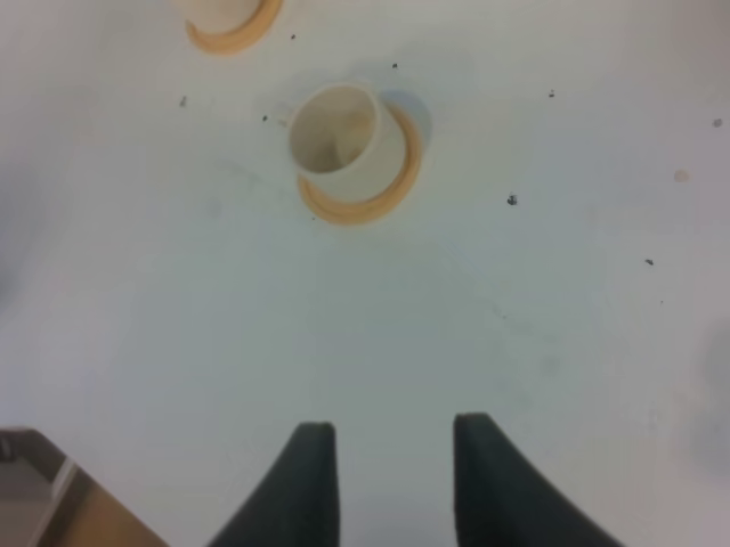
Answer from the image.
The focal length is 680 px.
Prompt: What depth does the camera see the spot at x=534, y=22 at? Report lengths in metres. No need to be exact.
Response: approximately 0.38 metres

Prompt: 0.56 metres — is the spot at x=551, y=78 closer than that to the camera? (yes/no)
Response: yes

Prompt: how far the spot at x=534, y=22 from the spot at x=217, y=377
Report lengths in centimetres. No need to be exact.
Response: approximately 26 centimetres

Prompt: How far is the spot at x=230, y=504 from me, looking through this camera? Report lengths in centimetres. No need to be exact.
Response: approximately 36 centimetres

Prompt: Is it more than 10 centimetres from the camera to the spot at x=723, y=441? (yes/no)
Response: yes

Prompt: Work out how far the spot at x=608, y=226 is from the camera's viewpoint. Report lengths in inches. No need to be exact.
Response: approximately 13 inches

